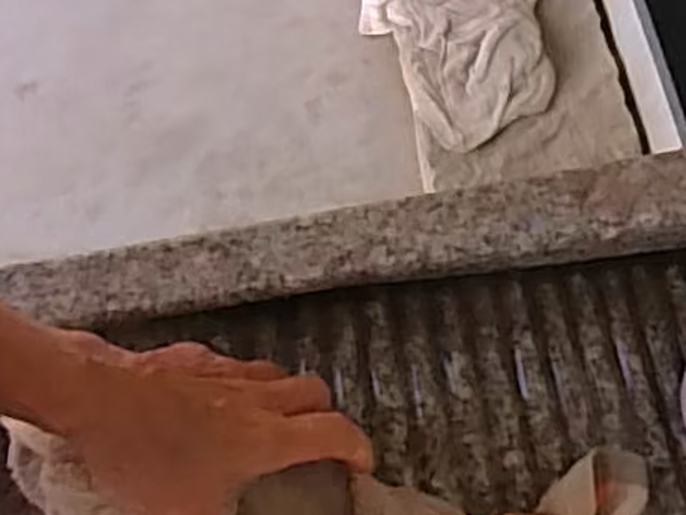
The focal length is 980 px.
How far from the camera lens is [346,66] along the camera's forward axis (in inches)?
55.92

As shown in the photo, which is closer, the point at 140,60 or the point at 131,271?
the point at 131,271

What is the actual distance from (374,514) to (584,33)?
96.5 centimetres

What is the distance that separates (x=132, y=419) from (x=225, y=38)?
3.760 ft

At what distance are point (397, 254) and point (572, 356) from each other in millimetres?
124

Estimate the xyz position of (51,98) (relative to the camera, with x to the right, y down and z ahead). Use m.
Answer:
(-0.439, -0.243, 1.489)

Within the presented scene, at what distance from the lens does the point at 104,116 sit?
4.888 feet

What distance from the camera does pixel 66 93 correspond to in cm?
148.3

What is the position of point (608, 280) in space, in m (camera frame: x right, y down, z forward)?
(0.152, 0.012, 0.556)

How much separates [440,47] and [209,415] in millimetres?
939

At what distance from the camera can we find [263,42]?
1455 mm

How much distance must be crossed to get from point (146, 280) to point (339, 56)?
984mm

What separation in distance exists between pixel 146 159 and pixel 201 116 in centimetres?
11.3

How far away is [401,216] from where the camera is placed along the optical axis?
494 mm

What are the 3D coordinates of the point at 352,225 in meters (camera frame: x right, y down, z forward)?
(0.005, -0.017, 0.497)

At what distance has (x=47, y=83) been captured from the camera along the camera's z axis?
1.48 metres

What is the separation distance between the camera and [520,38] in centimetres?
126.7

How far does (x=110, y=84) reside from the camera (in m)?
1.48

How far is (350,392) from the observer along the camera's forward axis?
0.52 meters

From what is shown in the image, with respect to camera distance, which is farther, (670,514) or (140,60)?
(140,60)
